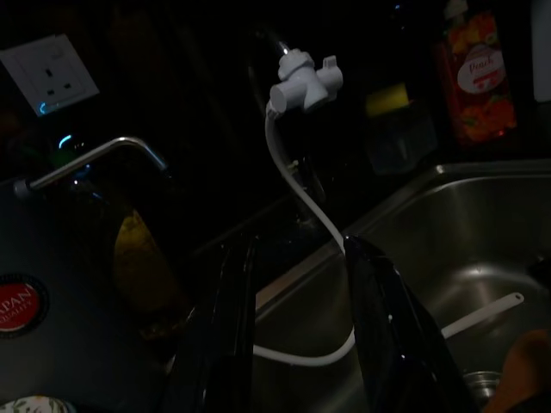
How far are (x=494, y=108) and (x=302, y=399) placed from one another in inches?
22.01

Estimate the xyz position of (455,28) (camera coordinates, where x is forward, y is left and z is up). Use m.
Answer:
(0.545, -0.296, 0.294)

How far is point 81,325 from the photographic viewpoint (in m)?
0.296

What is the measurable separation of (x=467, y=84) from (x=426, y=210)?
0.723ft

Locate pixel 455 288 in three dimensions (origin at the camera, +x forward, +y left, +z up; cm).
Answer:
(58.1, -31.4, -13.8)

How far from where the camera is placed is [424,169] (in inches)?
24.58

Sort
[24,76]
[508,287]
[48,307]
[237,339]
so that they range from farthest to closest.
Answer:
1. [508,287]
2. [24,76]
3. [48,307]
4. [237,339]

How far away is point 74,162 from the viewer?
0.907ft

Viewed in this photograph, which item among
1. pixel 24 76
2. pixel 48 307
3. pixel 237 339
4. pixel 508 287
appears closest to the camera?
pixel 237 339

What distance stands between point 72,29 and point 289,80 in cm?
30.8

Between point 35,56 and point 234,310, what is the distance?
0.502m

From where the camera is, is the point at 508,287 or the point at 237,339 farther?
the point at 508,287

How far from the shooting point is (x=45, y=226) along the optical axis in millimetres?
289

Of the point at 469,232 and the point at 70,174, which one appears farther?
the point at 469,232

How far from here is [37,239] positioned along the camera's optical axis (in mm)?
279

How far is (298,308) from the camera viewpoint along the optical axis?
0.489 m

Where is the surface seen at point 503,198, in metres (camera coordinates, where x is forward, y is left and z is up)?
(0.520, -0.356, 0.016)

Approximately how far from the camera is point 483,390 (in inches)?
17.48

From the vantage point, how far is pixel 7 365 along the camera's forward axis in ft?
0.875

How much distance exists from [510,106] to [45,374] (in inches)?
28.49

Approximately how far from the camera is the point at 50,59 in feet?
1.407

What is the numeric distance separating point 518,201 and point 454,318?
0.209 metres

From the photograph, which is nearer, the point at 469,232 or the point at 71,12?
the point at 71,12
